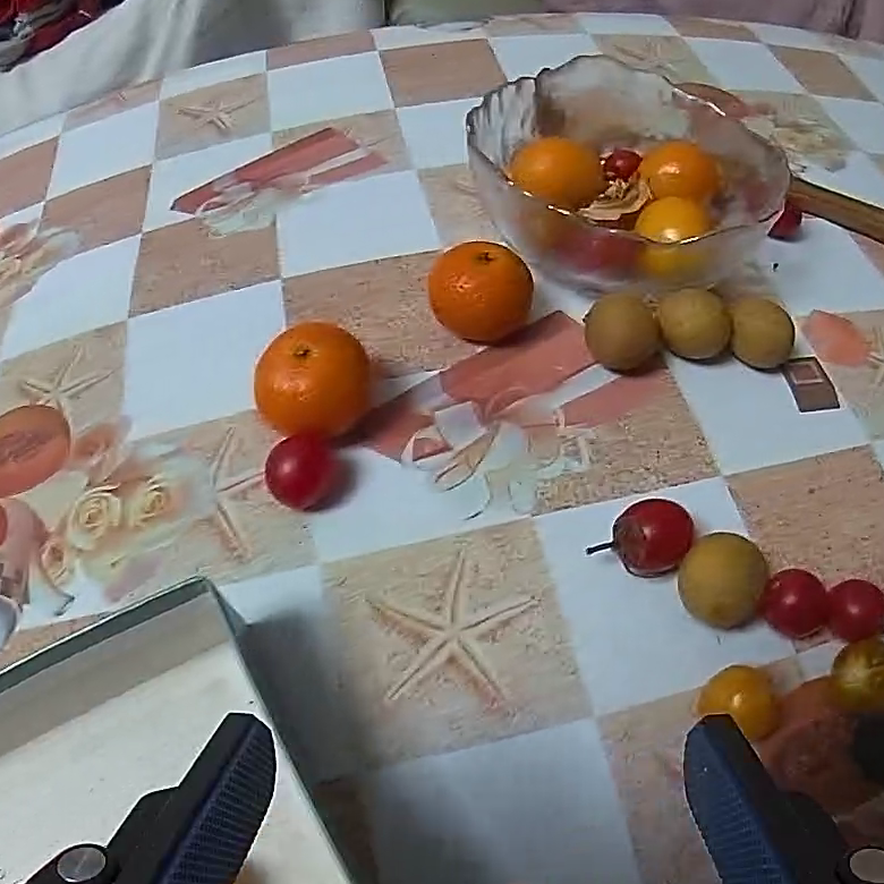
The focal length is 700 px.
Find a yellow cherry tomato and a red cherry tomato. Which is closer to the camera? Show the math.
Yellow cherry tomato: at (739, 694), depth ≈ 17.0 cm
Red cherry tomato: at (298, 468), depth ≈ 20.1 cm
Depths: 17.0 < 20.1
Closer to the camera: yellow cherry tomato
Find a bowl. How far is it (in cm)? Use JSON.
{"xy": [594, 100], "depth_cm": 27.5}
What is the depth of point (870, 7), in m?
0.44
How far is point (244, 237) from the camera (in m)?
0.27
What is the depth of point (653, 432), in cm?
22.8
